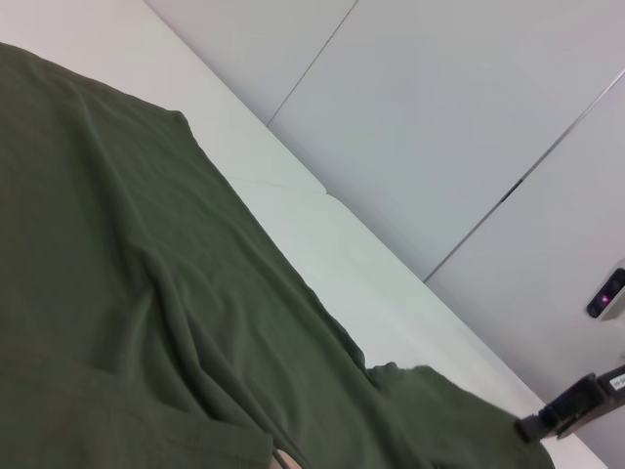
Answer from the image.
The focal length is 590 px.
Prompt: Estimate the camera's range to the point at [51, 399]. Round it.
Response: 11 in

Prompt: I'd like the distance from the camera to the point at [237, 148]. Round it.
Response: 32 in

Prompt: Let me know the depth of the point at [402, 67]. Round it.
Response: 36 in

